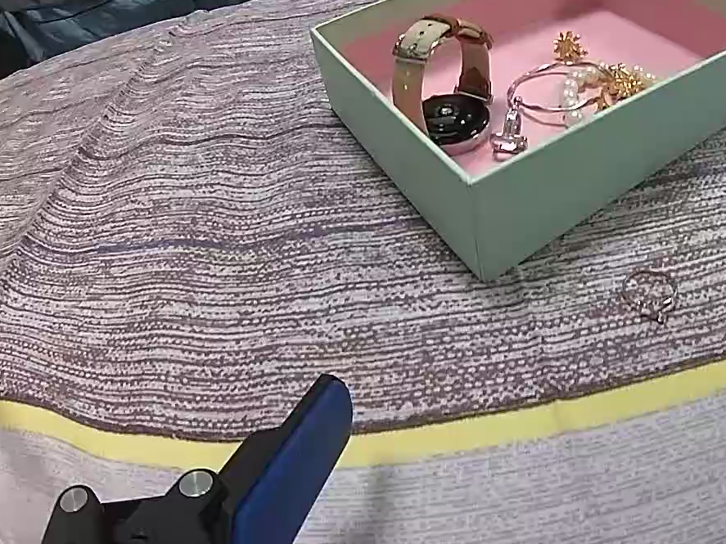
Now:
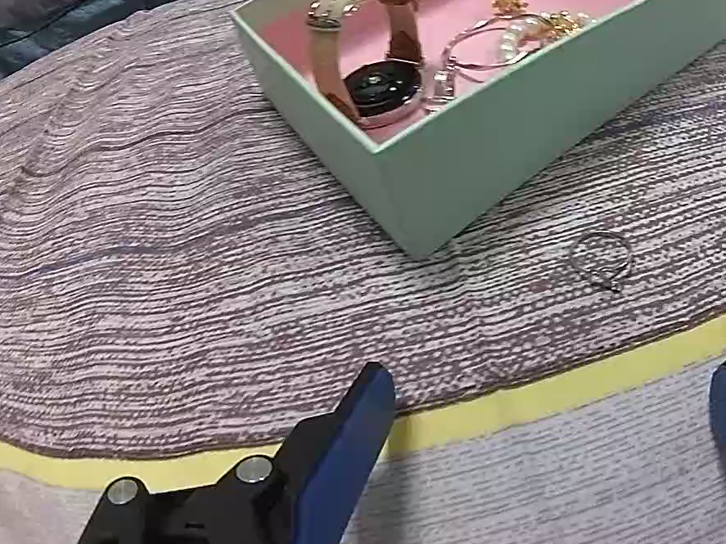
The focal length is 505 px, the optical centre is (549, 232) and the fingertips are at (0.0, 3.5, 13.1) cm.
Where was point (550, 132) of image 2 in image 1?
[610, 178]
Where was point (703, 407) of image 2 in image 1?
out of view
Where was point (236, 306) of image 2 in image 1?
[307, 307]
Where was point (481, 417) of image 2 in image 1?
[539, 423]
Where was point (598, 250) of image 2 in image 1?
[647, 286]
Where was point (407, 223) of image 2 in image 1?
[482, 248]
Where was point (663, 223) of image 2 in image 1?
[704, 266]
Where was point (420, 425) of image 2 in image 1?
[483, 427]
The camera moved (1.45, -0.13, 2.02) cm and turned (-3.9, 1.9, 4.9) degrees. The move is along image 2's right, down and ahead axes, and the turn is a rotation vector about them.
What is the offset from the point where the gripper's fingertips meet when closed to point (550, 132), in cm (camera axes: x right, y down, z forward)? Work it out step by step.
Match in image 1: (610, 178)
Lens distortion: small
Without the rotation = (610, 178) rotated by (3.9, -1.9, -4.9) degrees = (587, 139)
Disparity in x = 587 - 550 = 37 px
Pixels from centre = 587 - 549 = 38 px
Depth = (focal length * move right - pixels from centre * move ahead) / disparity = (505 * 1.45 - 38 * 2.02) / 37 = (732.25 - 76.76) / 37 = 655.49 / 37 = 17.7 cm
Right of the camera = (x - centre x) * depth / focal length = (550 - 549) * 17.7 / 505 = 0.0 cm
Down from the camera = (y - centre y) * depth / focal length = (132 - 232) * 17.7 / 505 = -3.5 cm
From the fingertips = (right, down, depth) - fingertips = (0.0, -3.5, 17.7) - (0.0, 3.5, 13.1) = (0.0, -7.0, 4.6) cm
Is that point where the fingertips would close? no
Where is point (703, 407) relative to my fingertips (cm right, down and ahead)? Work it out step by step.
Match in image 1: out of view, so can't triangulate
Depth by eye ≈ 12.3 cm
Right of the camera ≈ 4.1 cm
Down from the camera ≈ 4.6 cm
From the fingertips = (right, down, depth) - fingertips = (4.1, 4.6, 12.3) - (0.0, 3.5, 13.1) = (4.1, 1.1, -0.8) cm
Is that point where the fingertips would close? maybe
